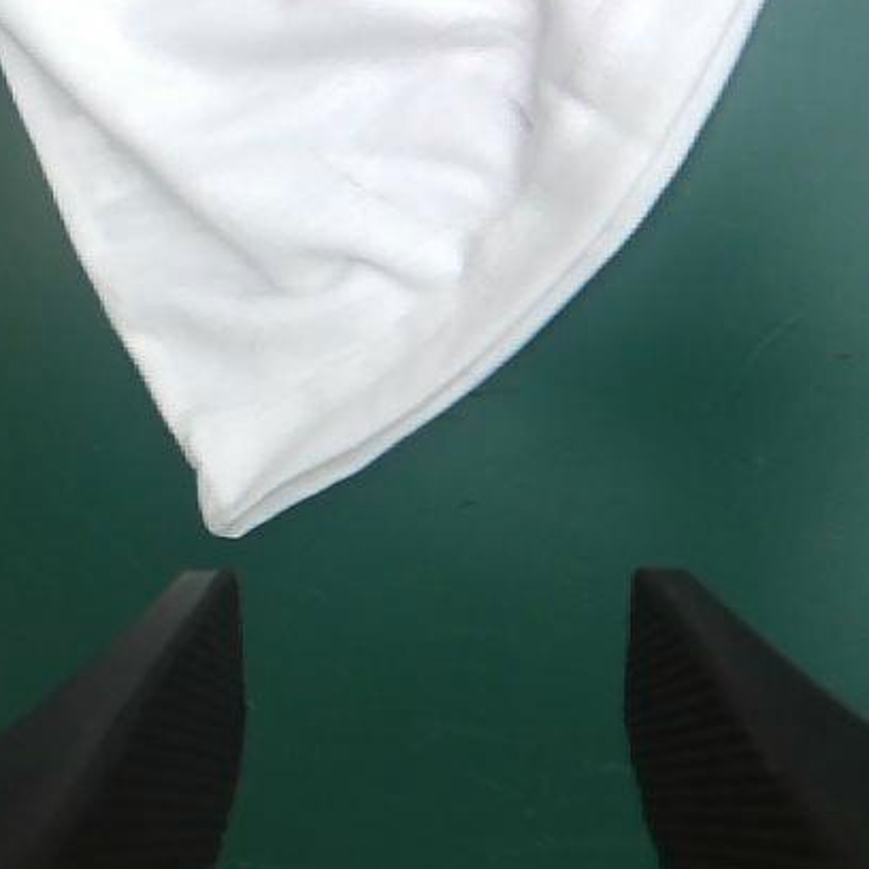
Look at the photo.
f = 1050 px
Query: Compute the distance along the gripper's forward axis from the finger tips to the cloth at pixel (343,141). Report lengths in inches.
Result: Around 5.1 in forward.
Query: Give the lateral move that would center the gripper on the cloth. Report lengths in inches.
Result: Estimate: 0.7 in left.
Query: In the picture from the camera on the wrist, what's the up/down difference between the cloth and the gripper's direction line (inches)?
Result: 1.5 in up in the tool frame.
